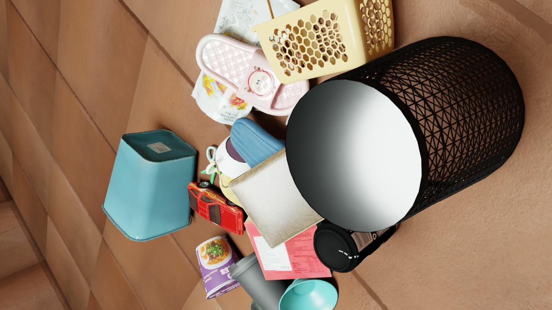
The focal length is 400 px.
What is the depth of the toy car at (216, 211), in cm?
97.2
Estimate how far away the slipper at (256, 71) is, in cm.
70.3
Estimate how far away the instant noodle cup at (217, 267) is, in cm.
98.1
